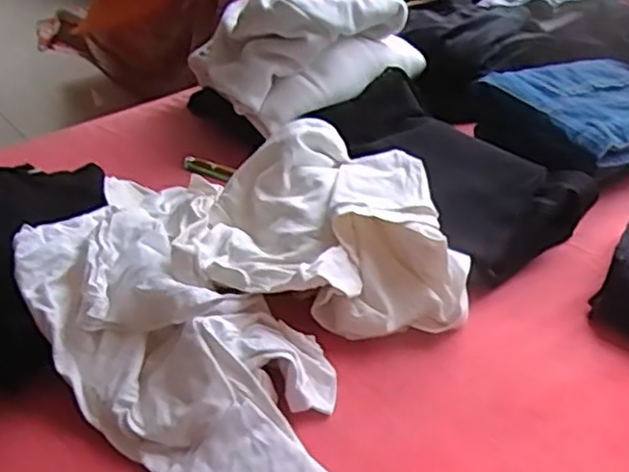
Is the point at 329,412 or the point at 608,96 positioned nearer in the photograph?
the point at 329,412

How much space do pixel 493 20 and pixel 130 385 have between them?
753 millimetres

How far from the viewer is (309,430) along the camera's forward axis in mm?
634

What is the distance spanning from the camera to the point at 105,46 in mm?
2410

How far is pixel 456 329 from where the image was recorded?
0.718 m

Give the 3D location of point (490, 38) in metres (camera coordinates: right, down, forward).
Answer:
(0.256, -0.287, 1.029)

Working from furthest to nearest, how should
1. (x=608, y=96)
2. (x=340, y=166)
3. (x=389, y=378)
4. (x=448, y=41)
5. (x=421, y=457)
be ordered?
1. (x=448, y=41)
2. (x=608, y=96)
3. (x=340, y=166)
4. (x=389, y=378)
5. (x=421, y=457)

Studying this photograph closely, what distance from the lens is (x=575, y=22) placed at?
3.720ft

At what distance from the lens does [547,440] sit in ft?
1.991

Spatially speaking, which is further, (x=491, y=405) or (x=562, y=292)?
(x=562, y=292)

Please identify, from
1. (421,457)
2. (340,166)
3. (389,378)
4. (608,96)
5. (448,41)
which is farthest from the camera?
(448,41)

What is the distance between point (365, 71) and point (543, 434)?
0.570 metres

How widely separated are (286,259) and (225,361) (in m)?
0.119

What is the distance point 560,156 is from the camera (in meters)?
0.904

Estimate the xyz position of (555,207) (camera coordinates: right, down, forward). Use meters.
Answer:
(0.269, -0.032, 0.791)

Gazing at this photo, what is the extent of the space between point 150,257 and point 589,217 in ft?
1.671

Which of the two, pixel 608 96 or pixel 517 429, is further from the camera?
pixel 608 96

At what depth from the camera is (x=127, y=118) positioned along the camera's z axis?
3.677 ft

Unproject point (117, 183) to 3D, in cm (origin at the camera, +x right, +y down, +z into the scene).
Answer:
(-24.4, -6.5, 88.6)

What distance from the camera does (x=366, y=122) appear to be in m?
0.956

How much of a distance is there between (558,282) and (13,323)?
0.639 meters

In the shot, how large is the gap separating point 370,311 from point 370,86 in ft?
1.335

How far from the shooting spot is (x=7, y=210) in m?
0.805
